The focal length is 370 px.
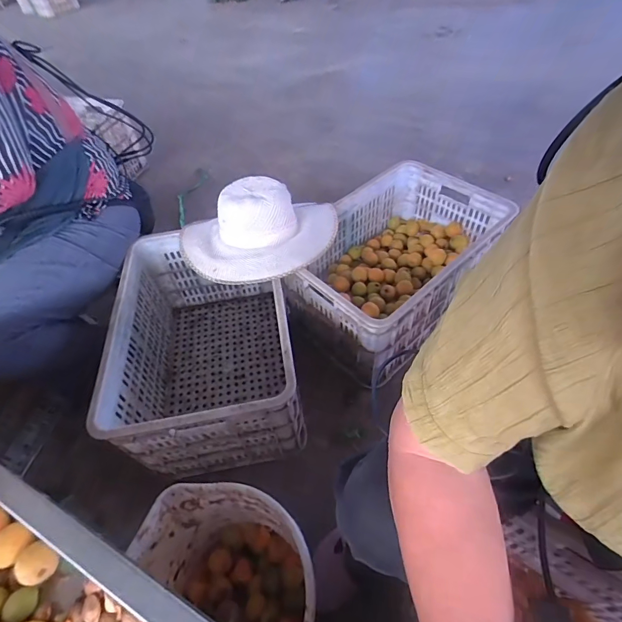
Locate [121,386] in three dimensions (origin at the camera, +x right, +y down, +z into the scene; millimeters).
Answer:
(-379, 151, 747)

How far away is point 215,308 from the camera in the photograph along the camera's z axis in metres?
1.139

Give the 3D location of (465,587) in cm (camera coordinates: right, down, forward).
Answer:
(10.2, 18.3, 24.8)

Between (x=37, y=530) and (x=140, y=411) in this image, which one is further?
(x=140, y=411)

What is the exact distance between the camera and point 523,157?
164.4 cm

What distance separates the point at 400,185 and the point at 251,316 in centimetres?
62.2

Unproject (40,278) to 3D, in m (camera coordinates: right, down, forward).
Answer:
(-0.526, -0.063, 0.726)

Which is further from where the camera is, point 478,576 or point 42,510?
point 42,510

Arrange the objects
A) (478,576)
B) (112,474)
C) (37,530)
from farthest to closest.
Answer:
(112,474), (37,530), (478,576)

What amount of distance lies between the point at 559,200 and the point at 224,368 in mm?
935

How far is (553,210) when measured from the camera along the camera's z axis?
15.4 centimetres

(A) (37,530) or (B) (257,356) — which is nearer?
(A) (37,530)

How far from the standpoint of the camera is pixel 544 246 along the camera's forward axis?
0.158m

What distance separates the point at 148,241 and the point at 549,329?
980 millimetres

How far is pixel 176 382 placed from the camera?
0.986 m

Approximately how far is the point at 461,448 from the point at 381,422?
0.666 metres

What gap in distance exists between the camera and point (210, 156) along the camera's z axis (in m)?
1.715

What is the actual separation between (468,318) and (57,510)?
1.441 ft

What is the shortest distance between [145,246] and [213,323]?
0.281 meters

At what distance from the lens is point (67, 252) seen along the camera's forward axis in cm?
78.0

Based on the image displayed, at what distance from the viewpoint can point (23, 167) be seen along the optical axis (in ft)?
2.206

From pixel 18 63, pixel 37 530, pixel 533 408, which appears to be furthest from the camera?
pixel 18 63

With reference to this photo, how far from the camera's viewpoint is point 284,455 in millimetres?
845
